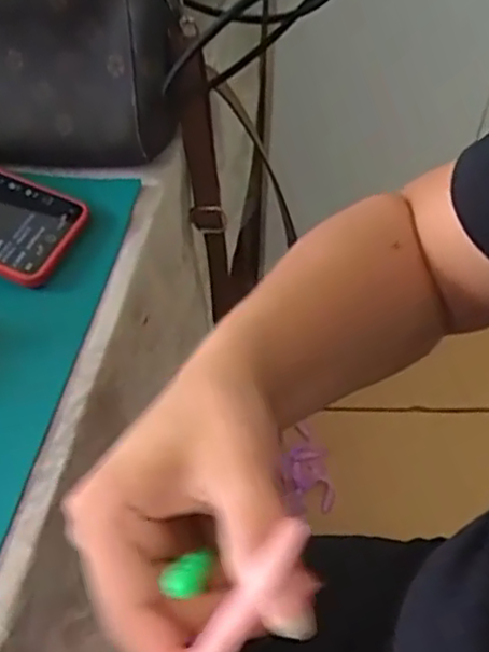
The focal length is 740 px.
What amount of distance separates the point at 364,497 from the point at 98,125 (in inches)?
25.56

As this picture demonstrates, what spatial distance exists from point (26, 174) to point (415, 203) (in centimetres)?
27.0

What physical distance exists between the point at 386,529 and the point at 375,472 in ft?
0.253

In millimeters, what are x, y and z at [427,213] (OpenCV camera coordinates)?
(104, -63, 454)

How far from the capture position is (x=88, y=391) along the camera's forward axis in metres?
0.431

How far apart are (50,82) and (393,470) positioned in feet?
2.264

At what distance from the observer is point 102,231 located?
52.3 cm

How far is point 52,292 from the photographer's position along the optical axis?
18.91 inches

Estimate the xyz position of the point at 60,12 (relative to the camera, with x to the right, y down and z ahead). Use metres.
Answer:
(-0.121, -0.200, 0.495)

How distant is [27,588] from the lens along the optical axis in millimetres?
358

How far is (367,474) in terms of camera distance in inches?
39.24

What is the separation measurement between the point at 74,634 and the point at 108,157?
34.0 centimetres

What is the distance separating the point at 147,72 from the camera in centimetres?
52.4

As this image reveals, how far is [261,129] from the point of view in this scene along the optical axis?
3.608 feet

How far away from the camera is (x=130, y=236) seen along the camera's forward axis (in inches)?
20.17

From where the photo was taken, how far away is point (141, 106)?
1.707ft

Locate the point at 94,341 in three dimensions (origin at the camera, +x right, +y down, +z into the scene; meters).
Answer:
(-0.094, 0.011, 0.454)

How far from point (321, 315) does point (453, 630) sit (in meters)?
0.167
